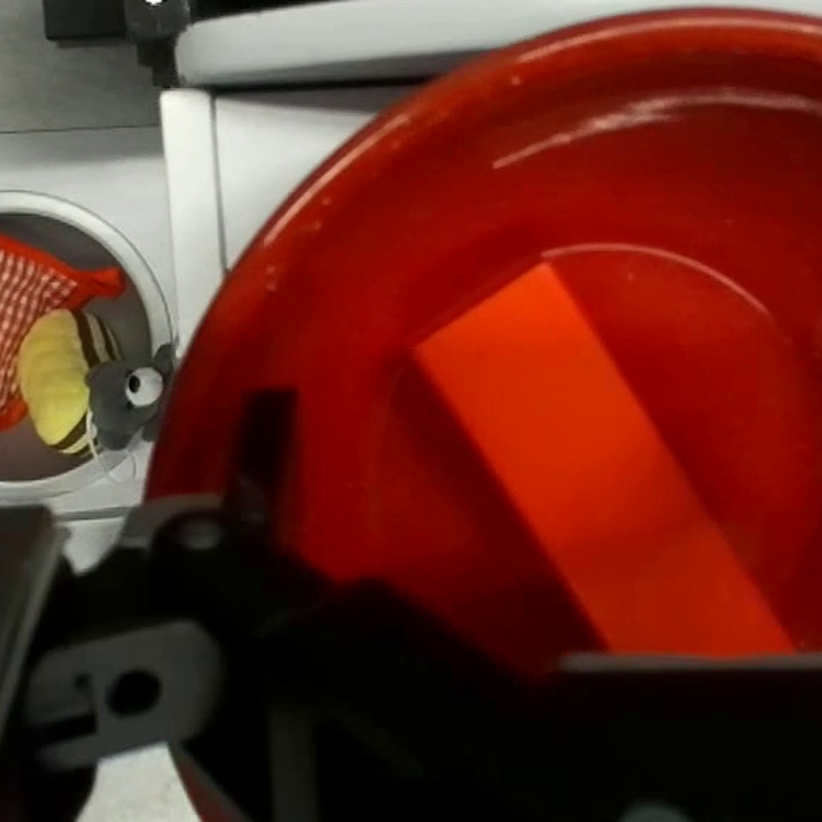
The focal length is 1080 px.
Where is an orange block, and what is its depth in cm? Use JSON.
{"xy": [518, 366], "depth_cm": 18.4}
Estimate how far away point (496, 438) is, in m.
0.185
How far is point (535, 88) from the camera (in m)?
0.151
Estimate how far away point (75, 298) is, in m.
0.600
